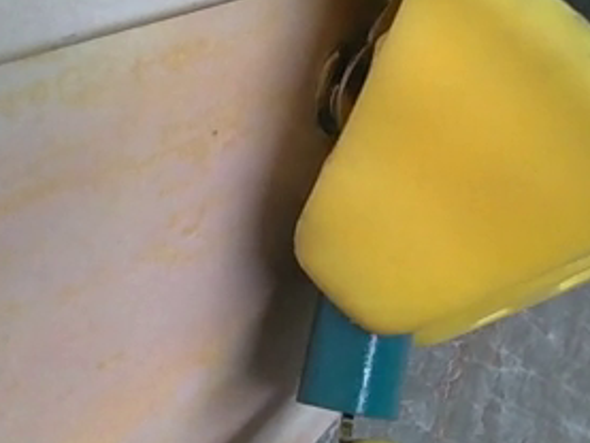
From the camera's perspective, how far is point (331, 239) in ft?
0.305

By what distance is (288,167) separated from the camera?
10.1 centimetres

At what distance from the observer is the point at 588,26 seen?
74 mm

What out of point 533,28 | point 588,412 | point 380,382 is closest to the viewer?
point 533,28

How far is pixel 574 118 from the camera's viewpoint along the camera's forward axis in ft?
0.244

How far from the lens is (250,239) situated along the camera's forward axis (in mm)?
101

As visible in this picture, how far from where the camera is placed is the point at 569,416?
285 mm

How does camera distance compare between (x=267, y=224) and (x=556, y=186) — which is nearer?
(x=556, y=186)

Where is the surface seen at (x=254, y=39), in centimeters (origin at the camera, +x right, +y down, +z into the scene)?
(-0.4, -1.9, 8.7)

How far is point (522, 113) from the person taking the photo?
78mm

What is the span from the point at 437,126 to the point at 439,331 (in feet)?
0.080

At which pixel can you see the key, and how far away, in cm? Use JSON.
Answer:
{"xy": [354, 369], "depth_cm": 9.5}

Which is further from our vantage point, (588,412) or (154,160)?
(588,412)

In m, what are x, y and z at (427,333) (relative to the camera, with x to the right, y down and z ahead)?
(0.015, 0.013, 0.095)

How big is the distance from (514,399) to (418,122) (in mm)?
218

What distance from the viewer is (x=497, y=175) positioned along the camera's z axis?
0.266ft

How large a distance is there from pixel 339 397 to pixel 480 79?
0.128 feet
